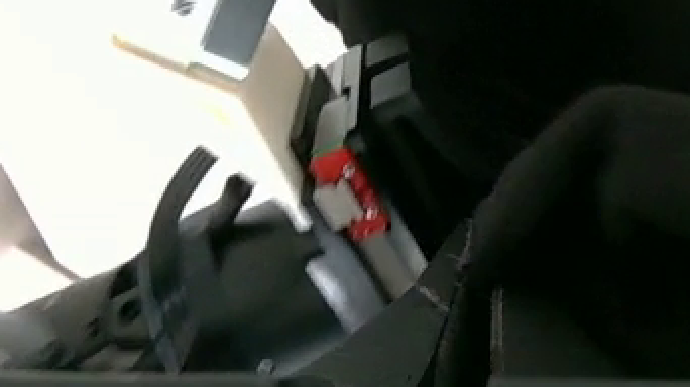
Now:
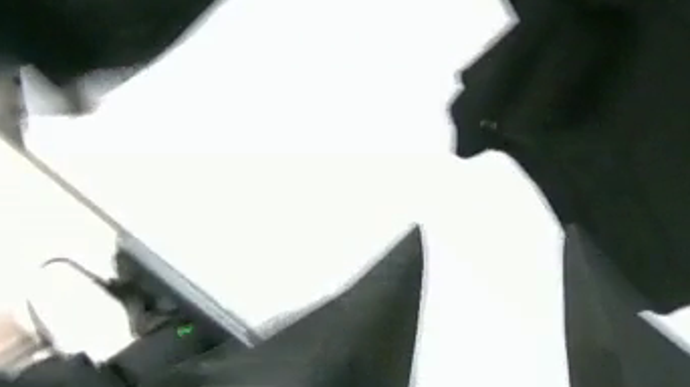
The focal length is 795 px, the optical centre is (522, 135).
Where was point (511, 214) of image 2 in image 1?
hidden
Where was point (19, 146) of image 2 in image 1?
[53, 261]
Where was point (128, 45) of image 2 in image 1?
moved
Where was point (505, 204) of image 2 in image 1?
hidden
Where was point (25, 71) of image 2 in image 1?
moved
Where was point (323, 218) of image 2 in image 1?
hidden
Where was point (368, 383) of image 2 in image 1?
on the gripper
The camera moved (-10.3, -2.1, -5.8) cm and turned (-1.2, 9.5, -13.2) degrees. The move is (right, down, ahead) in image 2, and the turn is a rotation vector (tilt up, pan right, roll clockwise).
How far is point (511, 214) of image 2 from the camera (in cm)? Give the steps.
Match in image 1: hidden, so can't triangulate
Depth by eye ~ 37.8 cm
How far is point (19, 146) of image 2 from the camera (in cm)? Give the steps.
Match in image 1: (53, 261)
Lens distortion: too large to triangulate
Depth by eye ~ 67.0 cm
